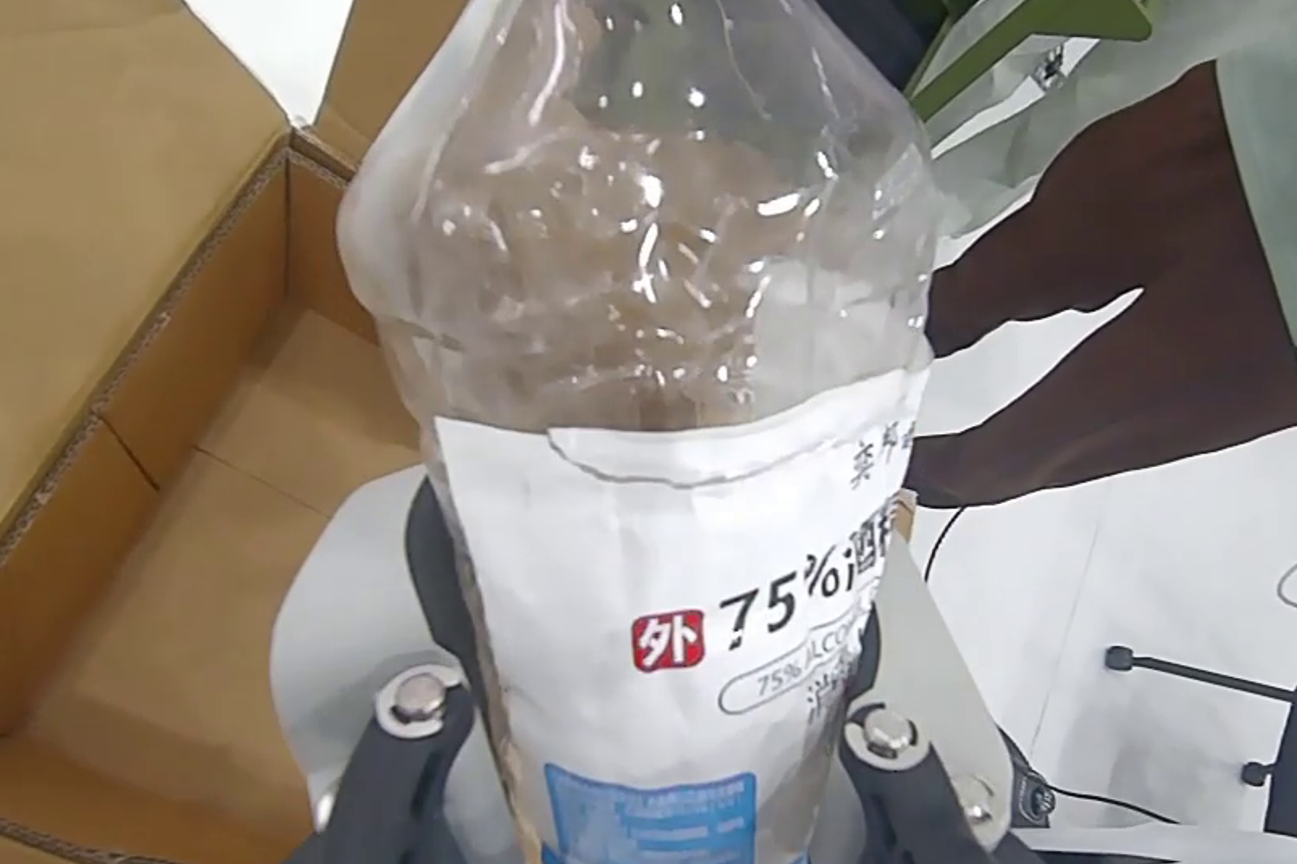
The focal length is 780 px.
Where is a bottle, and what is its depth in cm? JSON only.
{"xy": [640, 273], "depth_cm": 6.4}
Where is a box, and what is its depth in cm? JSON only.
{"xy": [23, 375], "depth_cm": 26.3}
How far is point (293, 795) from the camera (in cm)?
43.7
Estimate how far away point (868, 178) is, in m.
0.069
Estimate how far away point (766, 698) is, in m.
0.089
